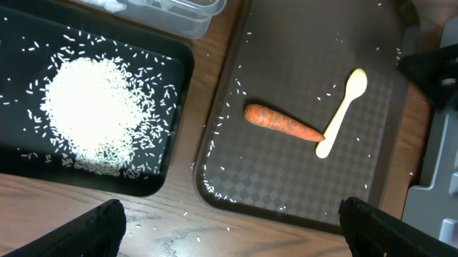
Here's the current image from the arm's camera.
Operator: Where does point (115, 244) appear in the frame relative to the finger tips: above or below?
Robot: below
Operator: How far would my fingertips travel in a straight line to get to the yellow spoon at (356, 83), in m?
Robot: 0.359 m
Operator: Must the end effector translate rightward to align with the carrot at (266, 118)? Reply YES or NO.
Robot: YES
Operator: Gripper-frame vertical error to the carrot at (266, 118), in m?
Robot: down 0.052 m
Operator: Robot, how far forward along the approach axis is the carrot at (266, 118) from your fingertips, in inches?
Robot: 8.5 in
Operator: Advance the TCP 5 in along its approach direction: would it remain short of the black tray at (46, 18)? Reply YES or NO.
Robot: YES
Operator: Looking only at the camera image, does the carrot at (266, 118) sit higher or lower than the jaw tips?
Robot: higher
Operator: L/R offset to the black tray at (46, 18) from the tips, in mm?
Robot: left 219 mm
